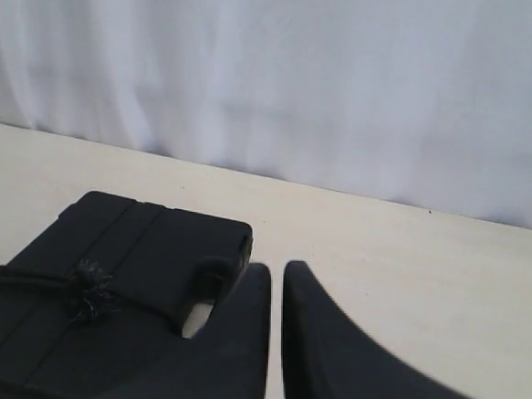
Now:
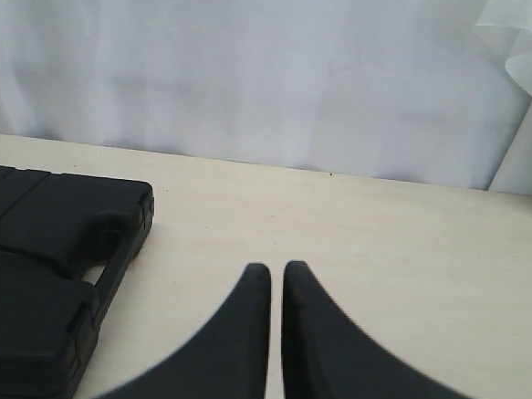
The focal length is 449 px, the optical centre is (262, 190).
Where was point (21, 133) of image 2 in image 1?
[138, 148]
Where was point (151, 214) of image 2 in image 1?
[249, 255]
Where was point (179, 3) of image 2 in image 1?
[291, 38]
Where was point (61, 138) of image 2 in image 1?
[172, 154]
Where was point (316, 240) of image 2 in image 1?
[407, 294]
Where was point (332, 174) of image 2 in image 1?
[431, 212]
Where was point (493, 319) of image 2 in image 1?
out of view
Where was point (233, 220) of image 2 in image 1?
[324, 261]
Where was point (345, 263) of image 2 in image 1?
[437, 325]
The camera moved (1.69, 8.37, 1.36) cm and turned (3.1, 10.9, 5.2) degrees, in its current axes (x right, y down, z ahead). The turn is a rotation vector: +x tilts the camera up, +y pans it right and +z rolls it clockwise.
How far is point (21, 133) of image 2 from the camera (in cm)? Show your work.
Same point in image 1: (138, 148)
Lens distortion: small
Without the rotation = (138, 148) rotated by (-3.1, -10.9, -5.2) degrees = (38, 186)
Shift in y = 186 - 133 = 53 px
Pixels from centre = 186 - 190 = -4 px
Depth = (focal length × move down - pixels from centre × move ahead) / shift = (449 × 8.37 - (-4) × 1.36) / 53 = (3758.13 - (-5.44)) / 53 = 3763.57 / 53 = 71.0 cm
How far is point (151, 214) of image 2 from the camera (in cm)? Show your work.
Same point in image 1: (249, 255)
Lens distortion: small
Without the rotation = (249, 255) rotated by (-3.1, -10.9, -5.2) degrees = (169, 287)
Shift in y = 287 - 214 = 73 px
Pixels from centre = 287 - 190 = 97 px
Depth = (focal length × move down - pixels from centre × move ahead) / shift = (449 × 8.37 - 97 × 1.36) / 73 = (3758.13 - 131.92) / 73 = 3626.21 / 73 = 49.7 cm
